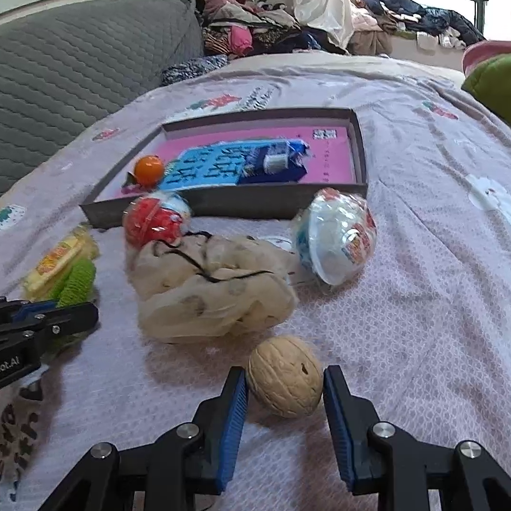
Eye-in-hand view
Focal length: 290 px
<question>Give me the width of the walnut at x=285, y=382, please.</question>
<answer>3.0 centimetres</answer>
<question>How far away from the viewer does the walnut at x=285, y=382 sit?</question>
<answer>10.7 centimetres</answer>
